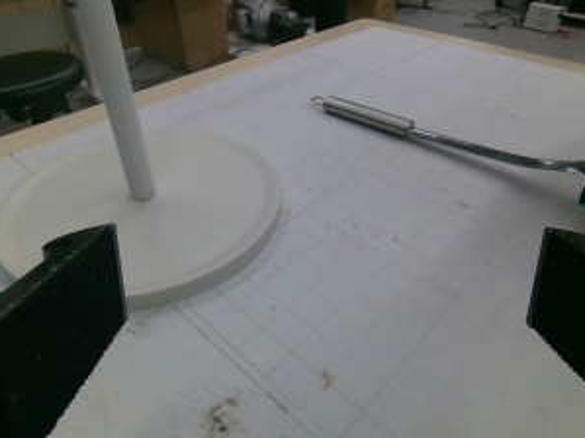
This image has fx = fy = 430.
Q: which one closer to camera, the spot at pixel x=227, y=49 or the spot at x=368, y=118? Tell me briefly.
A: The closer one is the spot at x=368, y=118.
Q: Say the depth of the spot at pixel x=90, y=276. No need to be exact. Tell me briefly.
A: It's 0.08 m away.
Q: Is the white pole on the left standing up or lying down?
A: The white pole is standing upright.
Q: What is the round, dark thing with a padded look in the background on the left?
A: A stool seat
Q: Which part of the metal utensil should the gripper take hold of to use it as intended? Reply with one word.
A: Handle
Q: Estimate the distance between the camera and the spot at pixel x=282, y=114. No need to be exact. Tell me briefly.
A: Approximately 0.46 m.
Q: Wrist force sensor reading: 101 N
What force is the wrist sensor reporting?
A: 101 N
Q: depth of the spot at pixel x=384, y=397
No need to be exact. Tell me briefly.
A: Approximately 0.21 m.
